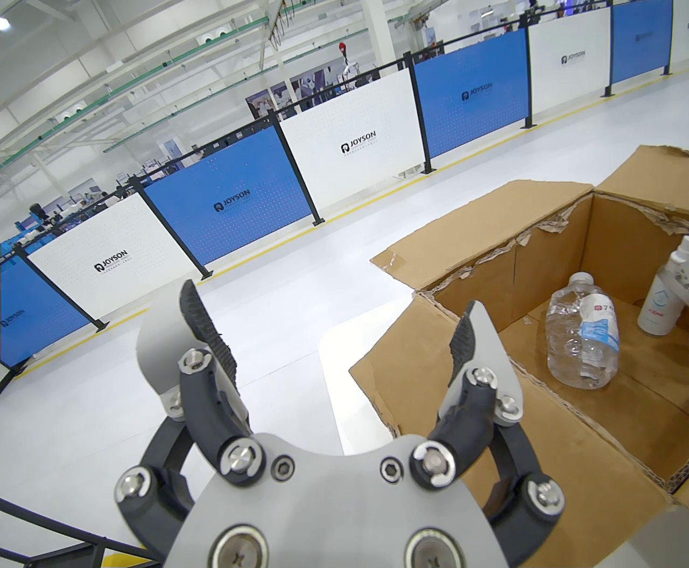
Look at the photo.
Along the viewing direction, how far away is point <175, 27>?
I'd say 604.9 centimetres.
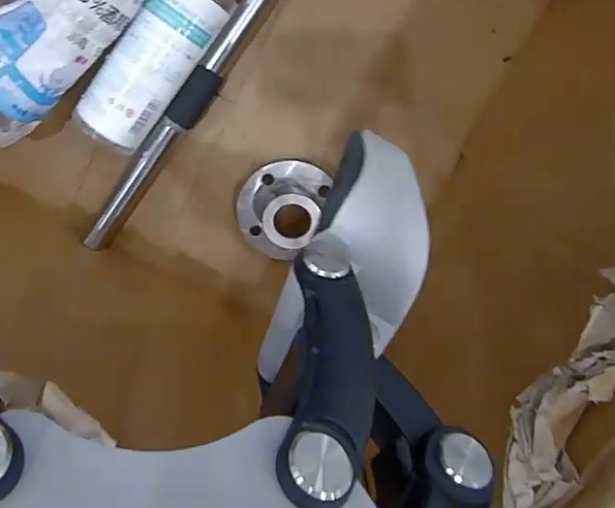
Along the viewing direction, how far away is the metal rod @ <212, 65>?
I'd say 23.3 centimetres.
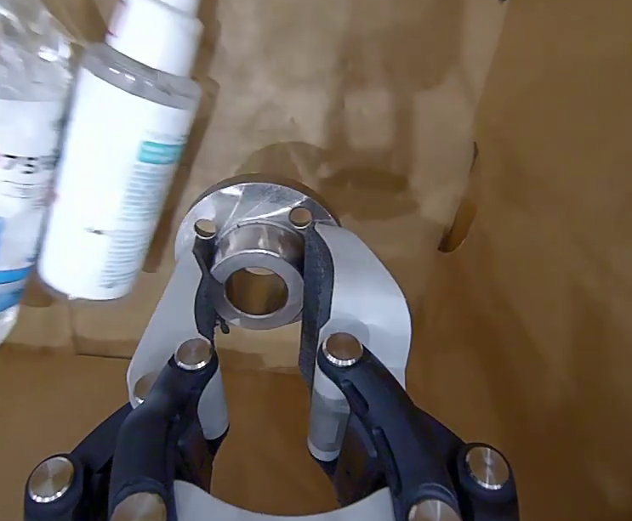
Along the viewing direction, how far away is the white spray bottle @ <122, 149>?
I'd say 14.5 centimetres.
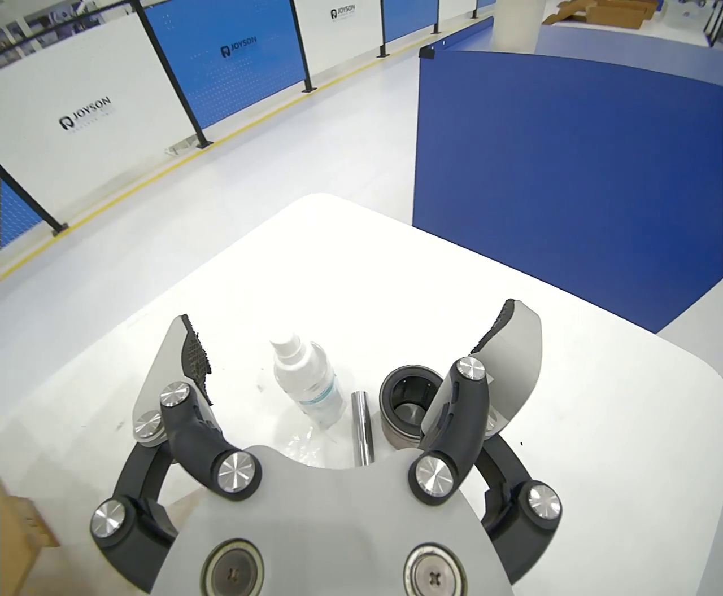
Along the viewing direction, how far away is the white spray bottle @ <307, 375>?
I'd say 18.5 centimetres.
